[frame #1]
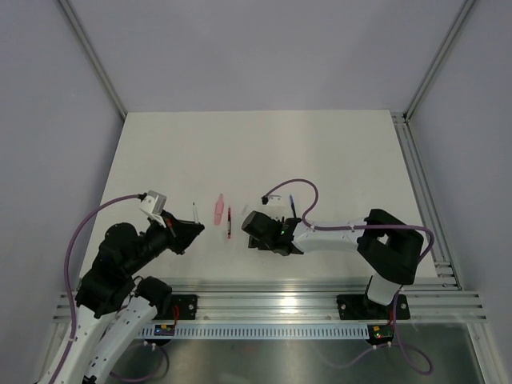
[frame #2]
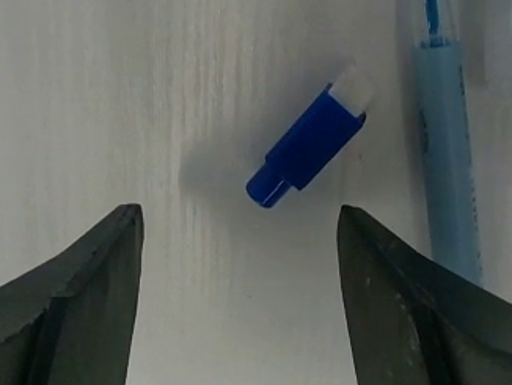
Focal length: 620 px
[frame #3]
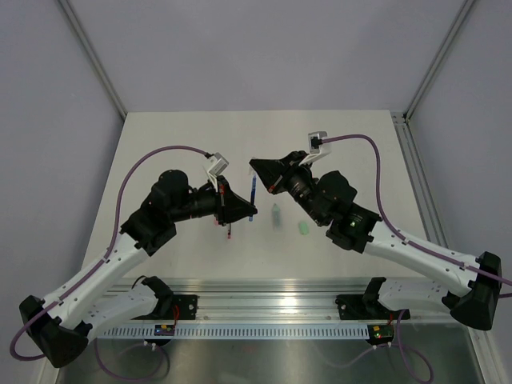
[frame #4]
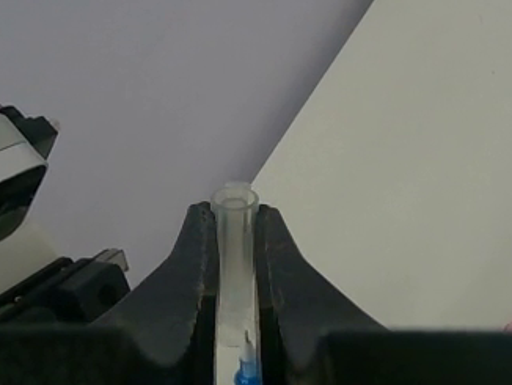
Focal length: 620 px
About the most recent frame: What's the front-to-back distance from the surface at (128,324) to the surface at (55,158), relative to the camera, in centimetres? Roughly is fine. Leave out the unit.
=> 63
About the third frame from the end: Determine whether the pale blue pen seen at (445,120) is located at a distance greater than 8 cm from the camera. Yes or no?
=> yes
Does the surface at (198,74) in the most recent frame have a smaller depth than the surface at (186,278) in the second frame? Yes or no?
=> no
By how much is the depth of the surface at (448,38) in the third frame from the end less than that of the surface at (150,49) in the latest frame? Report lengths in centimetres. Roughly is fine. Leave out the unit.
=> 61
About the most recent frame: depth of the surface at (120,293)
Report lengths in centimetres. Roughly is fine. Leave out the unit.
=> 21
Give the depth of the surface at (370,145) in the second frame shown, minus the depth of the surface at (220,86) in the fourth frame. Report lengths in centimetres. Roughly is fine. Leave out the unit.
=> -67
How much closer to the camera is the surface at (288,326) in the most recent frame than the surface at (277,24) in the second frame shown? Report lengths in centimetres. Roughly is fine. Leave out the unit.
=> 7
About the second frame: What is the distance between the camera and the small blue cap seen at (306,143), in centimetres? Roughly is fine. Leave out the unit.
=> 14
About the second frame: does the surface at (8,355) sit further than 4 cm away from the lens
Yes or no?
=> yes
